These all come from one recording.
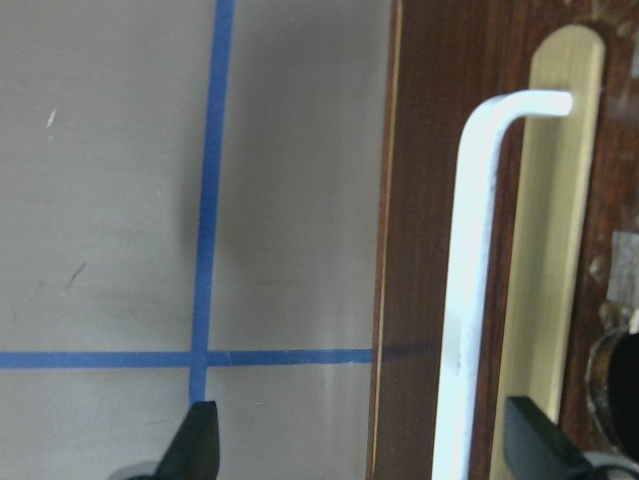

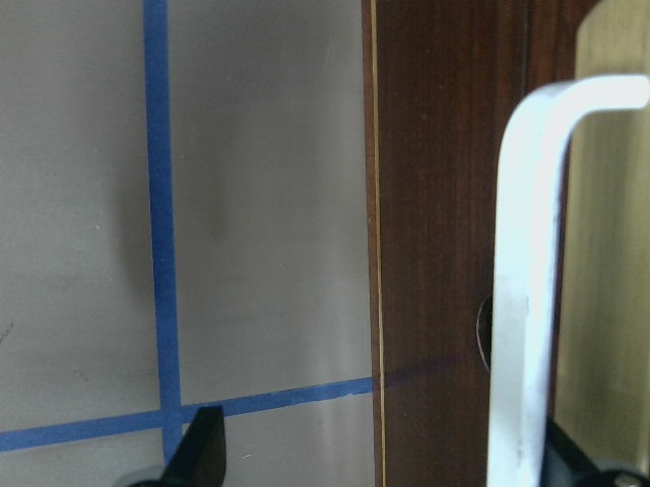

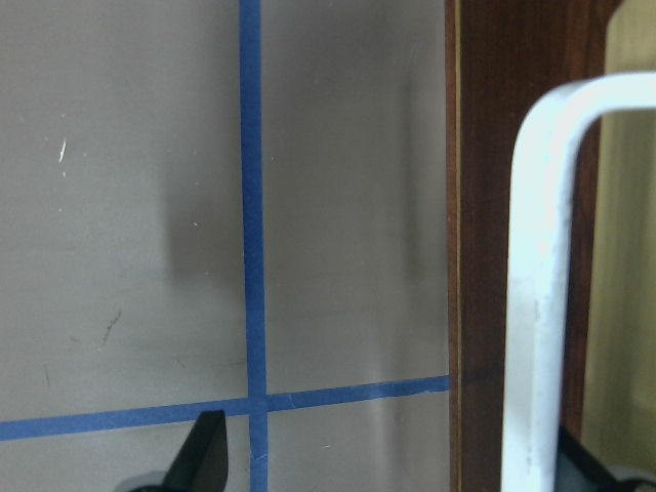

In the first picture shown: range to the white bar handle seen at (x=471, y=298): 15.4 cm
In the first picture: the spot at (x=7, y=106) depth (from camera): 24.3 cm
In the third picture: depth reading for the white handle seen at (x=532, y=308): 13.2 cm
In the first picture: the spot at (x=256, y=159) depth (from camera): 28.2 cm
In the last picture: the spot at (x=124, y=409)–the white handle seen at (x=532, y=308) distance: 20.7 cm
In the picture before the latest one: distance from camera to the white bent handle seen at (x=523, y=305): 12.8 cm
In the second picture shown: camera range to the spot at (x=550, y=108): 11.9 cm
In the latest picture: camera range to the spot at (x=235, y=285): 24.6 cm
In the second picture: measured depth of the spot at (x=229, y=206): 23.6 cm
